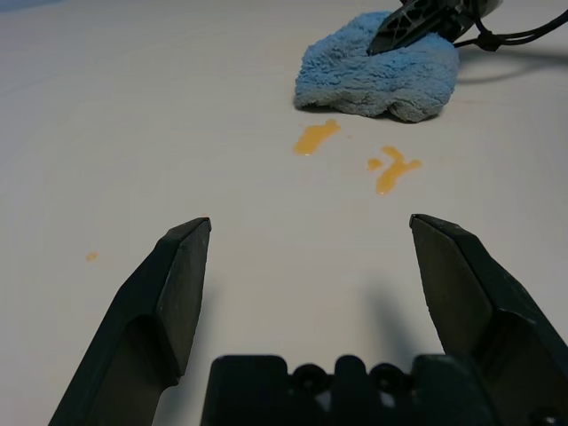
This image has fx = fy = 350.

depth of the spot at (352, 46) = 290 mm
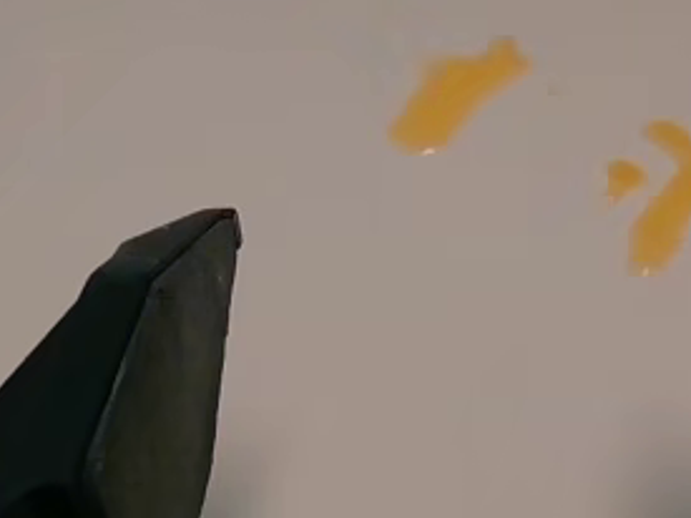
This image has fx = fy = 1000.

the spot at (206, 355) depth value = 113 mm
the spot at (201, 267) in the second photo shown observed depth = 112 mm
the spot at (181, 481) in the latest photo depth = 102 mm
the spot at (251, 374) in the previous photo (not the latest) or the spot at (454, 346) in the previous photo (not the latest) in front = the spot at (251, 374) in the previous photo (not the latest)
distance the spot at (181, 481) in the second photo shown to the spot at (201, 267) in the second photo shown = 23 mm
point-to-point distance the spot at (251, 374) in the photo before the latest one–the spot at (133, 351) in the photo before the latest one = 26 mm
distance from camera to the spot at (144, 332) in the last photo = 94 mm
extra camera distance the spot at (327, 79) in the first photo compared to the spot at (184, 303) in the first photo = 201 mm
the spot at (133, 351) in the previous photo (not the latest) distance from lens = 72 mm
